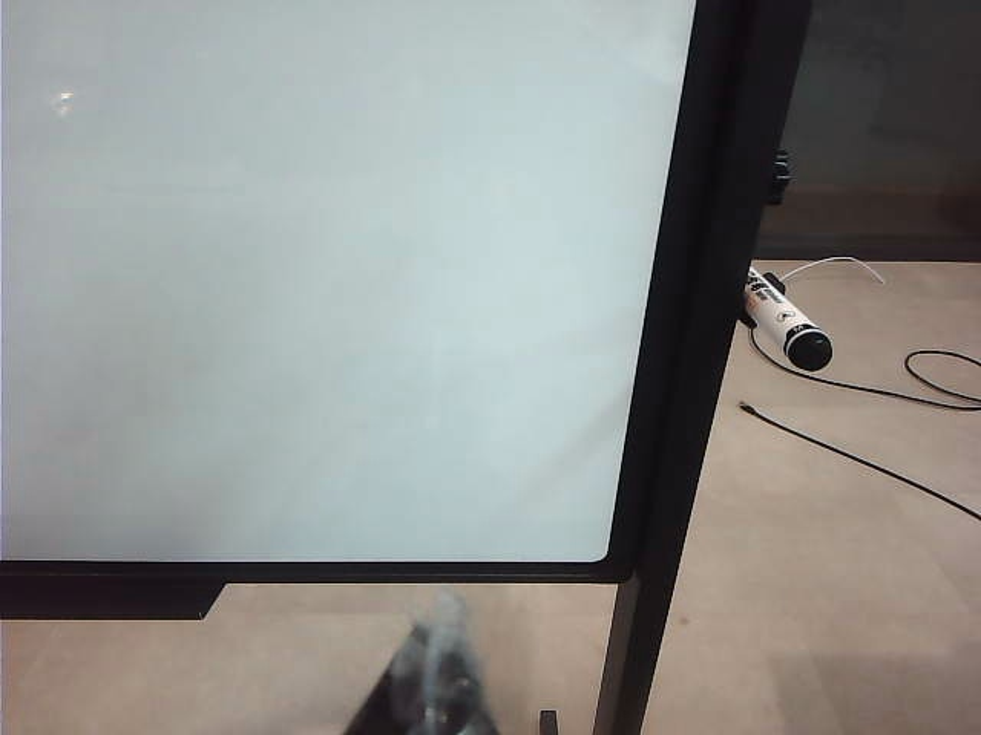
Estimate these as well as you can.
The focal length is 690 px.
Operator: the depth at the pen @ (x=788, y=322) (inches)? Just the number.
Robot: 10.3
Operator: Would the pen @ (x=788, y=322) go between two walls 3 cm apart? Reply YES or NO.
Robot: YES
